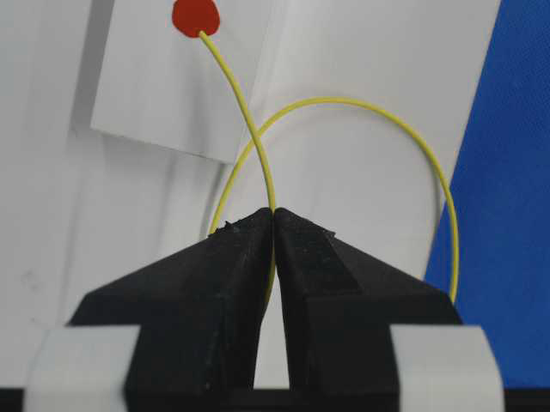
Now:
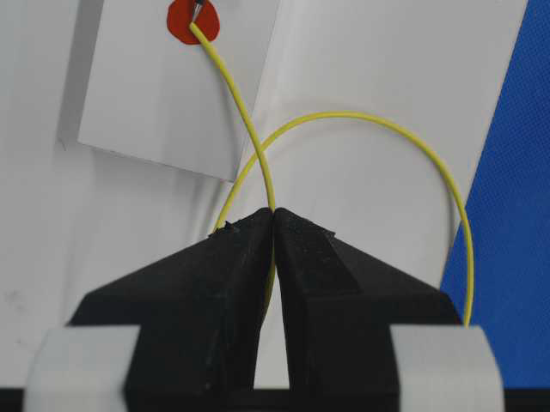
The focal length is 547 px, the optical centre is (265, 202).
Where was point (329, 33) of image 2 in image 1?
[320, 28]
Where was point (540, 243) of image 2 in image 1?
[520, 222]
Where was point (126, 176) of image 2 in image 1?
[133, 162]
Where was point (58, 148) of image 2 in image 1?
[69, 136]
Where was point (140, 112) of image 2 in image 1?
[147, 100]
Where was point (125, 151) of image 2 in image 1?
[134, 136]
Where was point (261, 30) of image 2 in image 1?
[258, 23]
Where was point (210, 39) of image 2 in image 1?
[210, 34]
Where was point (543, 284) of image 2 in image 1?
[524, 261]
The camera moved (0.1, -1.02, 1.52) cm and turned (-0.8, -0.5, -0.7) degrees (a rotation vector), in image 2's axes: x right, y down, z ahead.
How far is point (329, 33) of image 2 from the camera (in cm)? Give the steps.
In image 1: (320, 28)
Lens distortion: small
Without the rotation = (320, 28) rotated by (0.8, 0.5, 0.7) degrees = (327, 20)
Shift in y = 20 - 33 = -13 px
Pixels from centre = 20 - 202 = -182 px
Depth = (focal length * move down - pixels from centre * move ahead) / shift = (547 * (-1.02) - (-182) * 1.52) / (-13) = (-557.94 - (-276.64)) / (-13) = -281.3 / (-13) = 21.6 cm
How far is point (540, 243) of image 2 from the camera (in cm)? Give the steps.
In image 1: (520, 222)
Lens distortion: small
Without the rotation = (520, 222) rotated by (0.8, 0.5, 0.7) degrees = (525, 218)
Shift in y = 218 - 243 = -25 px
Pixels from centre = 218 - 202 = 16 px
Depth = (focal length * move down - pixels from centre * move ahead) / shift = (547 * (-1.02) - 16 * 1.52) / (-25) = (-557.94 - 24.32) / (-25) = -582.26 / (-25) = 23.3 cm
